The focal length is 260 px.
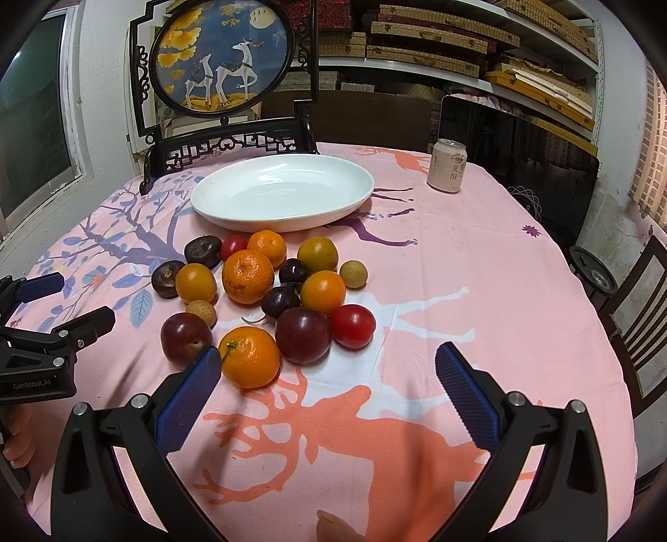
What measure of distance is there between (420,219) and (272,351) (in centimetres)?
26.1

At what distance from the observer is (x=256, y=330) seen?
0.154 meters

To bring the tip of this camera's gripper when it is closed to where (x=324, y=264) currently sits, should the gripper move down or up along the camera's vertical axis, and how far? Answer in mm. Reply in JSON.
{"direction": "up", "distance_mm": 44}

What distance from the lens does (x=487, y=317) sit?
0.649ft

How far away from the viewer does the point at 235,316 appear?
201 millimetres

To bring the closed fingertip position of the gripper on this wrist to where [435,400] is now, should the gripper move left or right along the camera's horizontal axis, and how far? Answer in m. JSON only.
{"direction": "right", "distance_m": 0.070}

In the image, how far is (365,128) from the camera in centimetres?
105.3

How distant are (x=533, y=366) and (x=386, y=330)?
0.138 m

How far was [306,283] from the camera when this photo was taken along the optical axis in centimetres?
19.2

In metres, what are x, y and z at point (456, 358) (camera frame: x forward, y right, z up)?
(0.090, 0.051, -0.035)

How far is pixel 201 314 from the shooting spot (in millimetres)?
179

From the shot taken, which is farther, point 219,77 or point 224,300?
point 219,77

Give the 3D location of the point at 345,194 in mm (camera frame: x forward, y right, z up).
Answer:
(359, 23, 113)

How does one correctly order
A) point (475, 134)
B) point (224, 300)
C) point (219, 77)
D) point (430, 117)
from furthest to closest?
point (430, 117)
point (475, 134)
point (219, 77)
point (224, 300)

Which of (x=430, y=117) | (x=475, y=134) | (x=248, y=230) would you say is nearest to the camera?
(x=248, y=230)

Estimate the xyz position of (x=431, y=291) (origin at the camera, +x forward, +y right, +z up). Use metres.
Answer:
(0.225, 0.095, -0.018)

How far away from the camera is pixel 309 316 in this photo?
161mm

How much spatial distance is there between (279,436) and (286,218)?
18.9 centimetres

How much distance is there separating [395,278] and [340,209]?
9.2 cm

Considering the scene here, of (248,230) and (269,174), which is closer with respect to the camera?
(248,230)

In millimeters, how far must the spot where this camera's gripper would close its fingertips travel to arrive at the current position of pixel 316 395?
50

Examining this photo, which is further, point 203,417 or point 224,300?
point 224,300

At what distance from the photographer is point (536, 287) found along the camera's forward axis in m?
0.224

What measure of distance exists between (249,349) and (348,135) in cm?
118.2

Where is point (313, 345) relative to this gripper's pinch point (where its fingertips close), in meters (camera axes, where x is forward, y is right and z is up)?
(0.026, -0.011, -0.009)

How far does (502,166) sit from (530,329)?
1108mm

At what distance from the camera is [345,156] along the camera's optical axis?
533 mm
